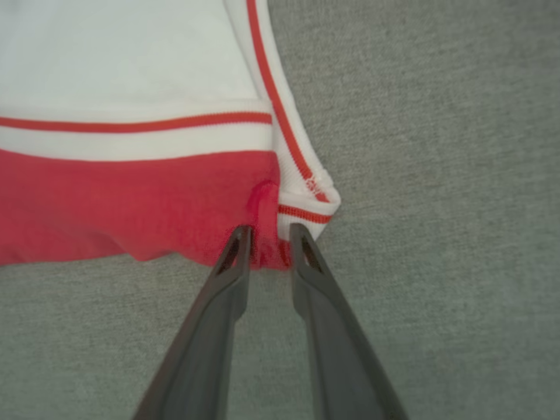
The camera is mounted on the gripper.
Operator: depth of point (410, 72)
A. 0.10 metres
B. 0.47 metres
C. 0.22 metres
Robot: A.
Operator: Is point (527, 79) in excess of 0.05 metres from the lens?
A. No
B. Yes
Robot: B.
Operator: camera to point (172, 63) distance pls
A. 0.10 metres
B. 0.82 metres
C. 0.41 metres
D. 0.20 metres
Robot: A.
Operator: Work out how far point (123, 92) is from the camera's viewpoint.
A. 0.24 metres
B. 0.10 metres
C. 0.16 metres
Robot: B.
